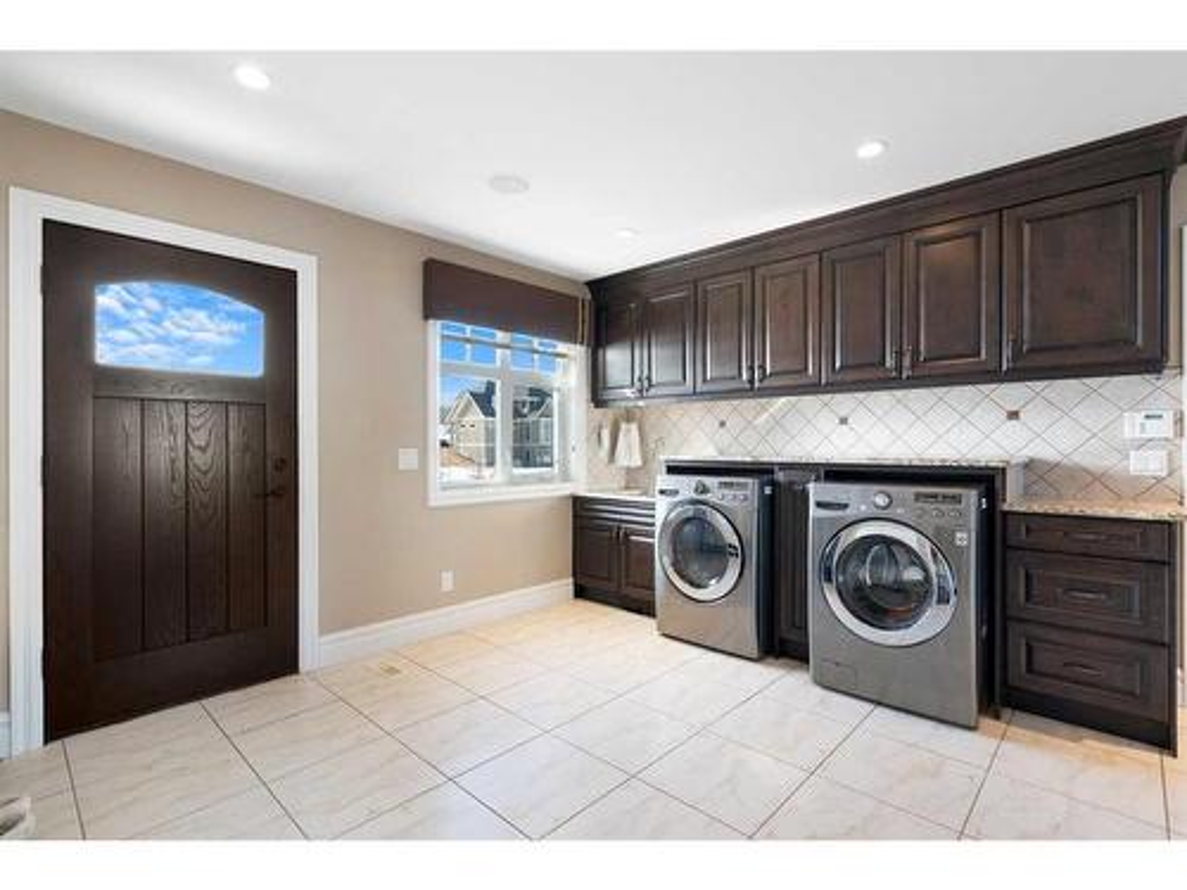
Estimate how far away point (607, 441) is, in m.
4.406
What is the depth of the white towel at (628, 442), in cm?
434.0
